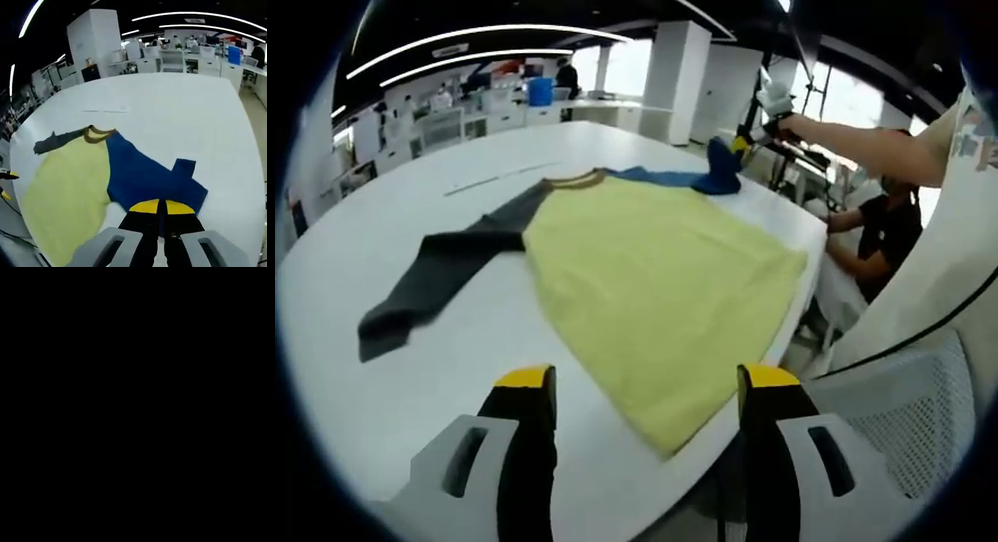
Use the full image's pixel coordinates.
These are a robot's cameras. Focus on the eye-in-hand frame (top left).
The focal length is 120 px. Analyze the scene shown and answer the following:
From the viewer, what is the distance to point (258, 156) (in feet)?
0.578

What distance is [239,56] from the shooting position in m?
1.198

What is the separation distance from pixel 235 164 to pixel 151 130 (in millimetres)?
243

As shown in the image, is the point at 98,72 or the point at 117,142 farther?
the point at 98,72

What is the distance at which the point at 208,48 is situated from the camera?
1.386m

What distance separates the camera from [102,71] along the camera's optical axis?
261.4 centimetres

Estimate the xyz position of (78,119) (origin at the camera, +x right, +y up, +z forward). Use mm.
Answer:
(-268, 70, 540)

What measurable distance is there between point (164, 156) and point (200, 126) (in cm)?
14.7

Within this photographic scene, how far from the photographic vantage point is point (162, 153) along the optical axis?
0.898 ft

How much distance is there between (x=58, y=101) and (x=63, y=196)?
1.100m

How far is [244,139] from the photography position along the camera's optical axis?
8.99 inches

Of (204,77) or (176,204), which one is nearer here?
(176,204)

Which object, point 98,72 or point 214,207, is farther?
point 98,72

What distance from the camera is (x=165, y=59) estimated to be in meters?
1.836

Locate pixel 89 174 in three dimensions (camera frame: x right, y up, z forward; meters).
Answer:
(-0.113, -0.096, 0.274)

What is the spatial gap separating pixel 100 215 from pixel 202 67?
2.274 meters

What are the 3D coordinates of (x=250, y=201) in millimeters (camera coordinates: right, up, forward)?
(212, -127, 119)

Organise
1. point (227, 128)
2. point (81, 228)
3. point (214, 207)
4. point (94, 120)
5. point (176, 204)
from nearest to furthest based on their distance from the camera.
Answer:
point (176, 204) < point (214, 207) < point (81, 228) < point (227, 128) < point (94, 120)

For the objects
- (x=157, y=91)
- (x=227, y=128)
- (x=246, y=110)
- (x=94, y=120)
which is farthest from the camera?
(x=246, y=110)

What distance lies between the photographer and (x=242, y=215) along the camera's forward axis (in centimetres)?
10.9

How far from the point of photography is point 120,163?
0.276 m

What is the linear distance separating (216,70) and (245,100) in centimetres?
104.3

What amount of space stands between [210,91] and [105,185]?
1.896ft
